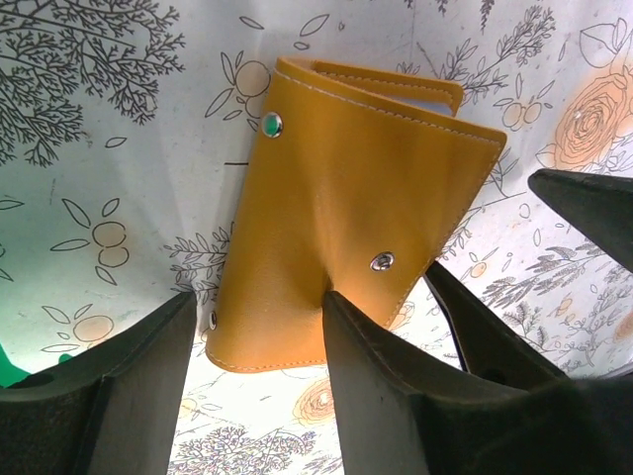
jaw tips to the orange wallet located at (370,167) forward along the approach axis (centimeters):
1.2
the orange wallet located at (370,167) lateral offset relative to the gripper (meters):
0.033 to the right
